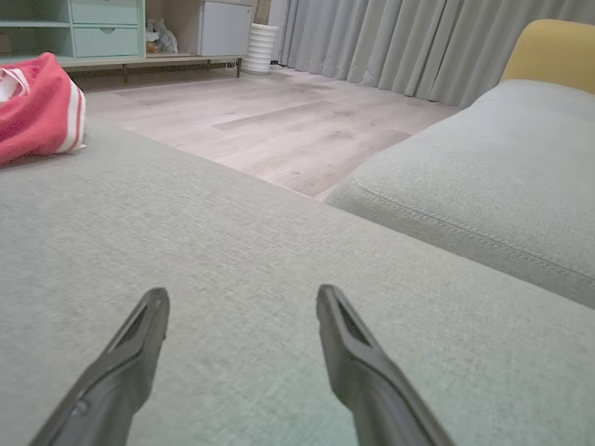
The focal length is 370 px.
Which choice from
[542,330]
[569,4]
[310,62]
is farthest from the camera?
[310,62]

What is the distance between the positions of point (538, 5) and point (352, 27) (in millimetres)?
1331

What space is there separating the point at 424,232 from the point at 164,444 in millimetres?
408

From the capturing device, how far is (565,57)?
227.6 cm

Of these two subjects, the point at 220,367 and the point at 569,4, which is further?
the point at 569,4

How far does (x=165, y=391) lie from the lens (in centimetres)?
12.7

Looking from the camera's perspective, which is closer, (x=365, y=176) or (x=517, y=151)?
(x=365, y=176)

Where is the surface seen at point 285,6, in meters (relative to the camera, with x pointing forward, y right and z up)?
(3.689, -0.129, 2.013)

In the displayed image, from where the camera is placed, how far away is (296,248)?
0.791 feet

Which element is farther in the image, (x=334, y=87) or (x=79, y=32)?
(x=334, y=87)

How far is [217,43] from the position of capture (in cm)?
260.7

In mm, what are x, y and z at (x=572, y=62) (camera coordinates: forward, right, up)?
(2258, 1451, 848)

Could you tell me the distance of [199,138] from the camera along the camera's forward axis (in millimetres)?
1597

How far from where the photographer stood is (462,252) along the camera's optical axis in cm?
44.8

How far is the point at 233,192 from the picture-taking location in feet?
1.00

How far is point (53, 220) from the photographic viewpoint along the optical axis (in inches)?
8.32

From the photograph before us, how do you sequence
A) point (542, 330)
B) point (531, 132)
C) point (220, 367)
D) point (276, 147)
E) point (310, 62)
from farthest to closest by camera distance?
point (310, 62)
point (276, 147)
point (531, 132)
point (542, 330)
point (220, 367)

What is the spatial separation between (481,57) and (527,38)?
0.80m

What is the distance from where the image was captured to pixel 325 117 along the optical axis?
7.507 feet

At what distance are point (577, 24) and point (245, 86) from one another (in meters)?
1.93

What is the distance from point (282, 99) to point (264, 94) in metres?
0.17

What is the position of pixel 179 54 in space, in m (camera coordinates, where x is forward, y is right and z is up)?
(2.469, -0.784, 1.111)

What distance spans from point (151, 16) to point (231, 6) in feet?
1.78
